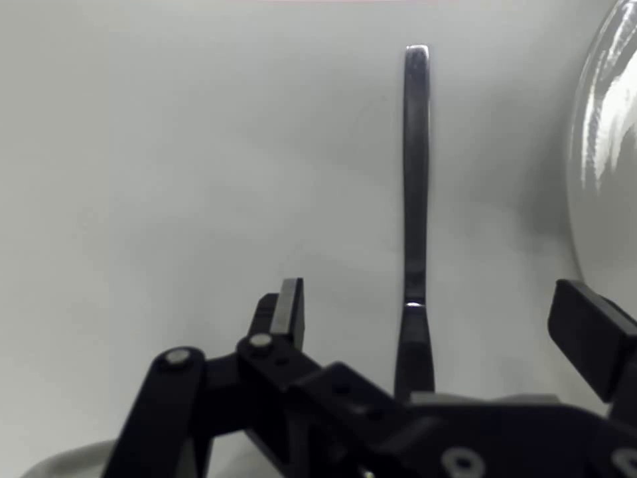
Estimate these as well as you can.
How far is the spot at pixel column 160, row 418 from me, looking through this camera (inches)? Around 3.4 in.
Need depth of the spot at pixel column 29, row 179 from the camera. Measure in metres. Around 0.224 m.
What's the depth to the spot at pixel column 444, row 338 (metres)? Around 0.189 m.
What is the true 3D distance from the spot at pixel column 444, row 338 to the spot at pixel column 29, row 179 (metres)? Around 0.207 m.
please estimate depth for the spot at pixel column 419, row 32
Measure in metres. Around 0.204 m.
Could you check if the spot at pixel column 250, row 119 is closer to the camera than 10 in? Yes.
